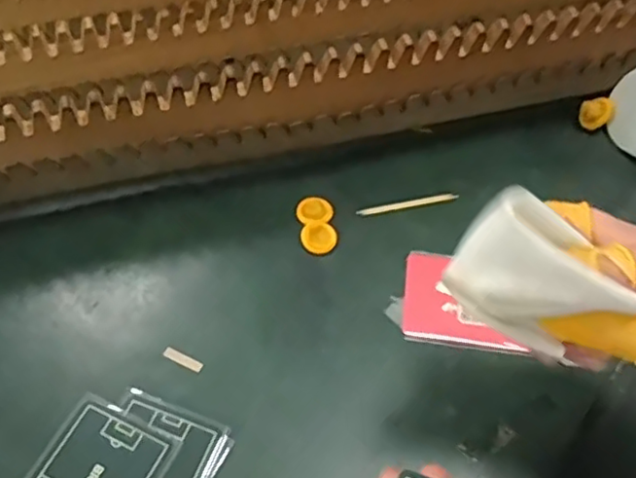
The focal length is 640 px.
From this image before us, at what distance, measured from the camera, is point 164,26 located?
1.226 feet

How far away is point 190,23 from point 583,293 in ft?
0.867

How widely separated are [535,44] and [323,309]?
0.195 metres

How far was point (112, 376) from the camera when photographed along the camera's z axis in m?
0.324

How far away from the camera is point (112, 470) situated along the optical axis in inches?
11.63

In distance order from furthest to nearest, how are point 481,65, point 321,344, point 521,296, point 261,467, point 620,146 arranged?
point 620,146 > point 481,65 > point 321,344 > point 261,467 > point 521,296

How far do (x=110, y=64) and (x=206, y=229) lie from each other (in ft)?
0.354

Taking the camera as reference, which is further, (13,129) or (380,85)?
(380,85)

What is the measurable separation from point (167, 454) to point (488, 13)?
0.331 meters

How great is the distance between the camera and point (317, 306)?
359mm

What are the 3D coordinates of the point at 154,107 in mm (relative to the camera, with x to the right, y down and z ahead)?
(-86, -68, 342)

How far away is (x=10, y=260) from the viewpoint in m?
0.362

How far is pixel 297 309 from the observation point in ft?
1.174

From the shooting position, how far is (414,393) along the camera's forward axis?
334 millimetres

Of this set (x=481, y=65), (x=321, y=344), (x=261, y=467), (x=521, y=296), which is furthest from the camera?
(x=481, y=65)

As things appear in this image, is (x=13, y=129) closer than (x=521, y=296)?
No

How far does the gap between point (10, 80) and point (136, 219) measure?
0.334ft

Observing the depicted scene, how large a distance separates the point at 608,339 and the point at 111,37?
0.979 feet

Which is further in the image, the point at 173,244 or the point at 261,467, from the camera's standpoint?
the point at 173,244

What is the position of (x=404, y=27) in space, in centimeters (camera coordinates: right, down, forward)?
(5.3, -12.9, 41.6)

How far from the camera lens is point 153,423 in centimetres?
31.0

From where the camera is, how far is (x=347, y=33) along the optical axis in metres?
0.408

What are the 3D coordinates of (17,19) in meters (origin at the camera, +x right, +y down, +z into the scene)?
(-0.180, -0.129, 0.395)
